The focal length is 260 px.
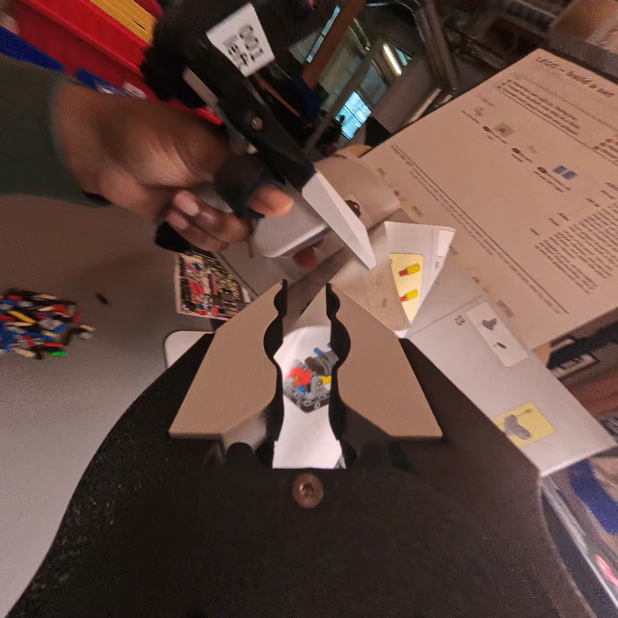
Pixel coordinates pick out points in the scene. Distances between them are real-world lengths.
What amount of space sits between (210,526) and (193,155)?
0.170 metres

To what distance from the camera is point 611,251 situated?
219 millimetres

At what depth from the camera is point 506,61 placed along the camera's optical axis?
11.092 feet

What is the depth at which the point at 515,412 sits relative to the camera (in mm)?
201

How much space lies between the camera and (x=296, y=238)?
0.528 feet

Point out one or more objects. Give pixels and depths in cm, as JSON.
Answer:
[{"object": "open booklet", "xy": [485, 384], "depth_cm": 21.2}, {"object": "table", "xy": [83, 418], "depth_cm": 27.3}, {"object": "colourful sticker sheet", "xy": [207, 287], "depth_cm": 50.4}, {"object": "printed task sheet", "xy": [501, 167], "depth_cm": 27.2}]

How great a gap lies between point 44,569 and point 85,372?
1.096ft

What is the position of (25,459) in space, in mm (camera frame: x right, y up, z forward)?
(-254, -135, 232)

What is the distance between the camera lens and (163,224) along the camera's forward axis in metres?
0.183

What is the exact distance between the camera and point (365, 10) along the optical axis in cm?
439.8

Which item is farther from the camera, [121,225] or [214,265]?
[214,265]

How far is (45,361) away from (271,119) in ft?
1.126

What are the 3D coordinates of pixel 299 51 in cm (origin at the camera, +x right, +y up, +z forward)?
(-17.2, 451.2, 453.5)

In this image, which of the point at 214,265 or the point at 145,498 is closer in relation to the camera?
the point at 145,498

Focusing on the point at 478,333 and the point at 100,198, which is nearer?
the point at 100,198

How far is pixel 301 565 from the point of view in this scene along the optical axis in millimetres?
41

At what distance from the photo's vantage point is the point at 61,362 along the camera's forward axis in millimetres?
291

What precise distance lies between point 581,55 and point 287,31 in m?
3.566
